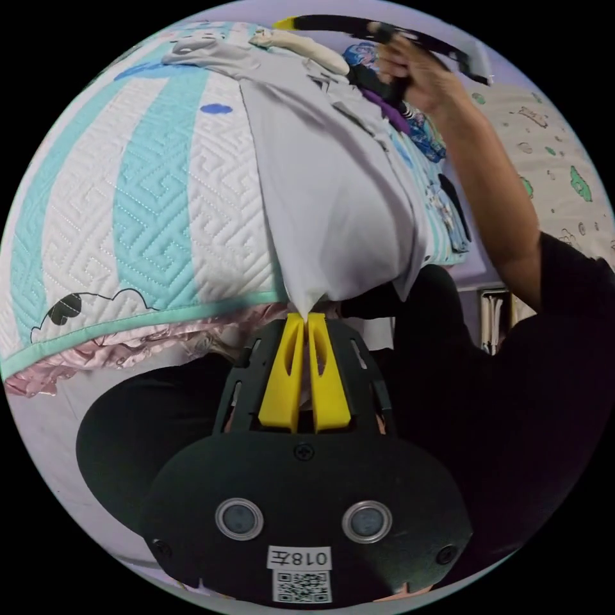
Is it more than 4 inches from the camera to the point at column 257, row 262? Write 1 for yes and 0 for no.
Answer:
1
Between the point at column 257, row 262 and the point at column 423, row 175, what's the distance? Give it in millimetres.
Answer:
1140
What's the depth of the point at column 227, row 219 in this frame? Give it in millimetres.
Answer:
168
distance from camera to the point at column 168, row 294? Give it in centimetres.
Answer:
15.4
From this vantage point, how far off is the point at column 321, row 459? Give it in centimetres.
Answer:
4.5
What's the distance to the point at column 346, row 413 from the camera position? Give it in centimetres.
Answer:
6.5
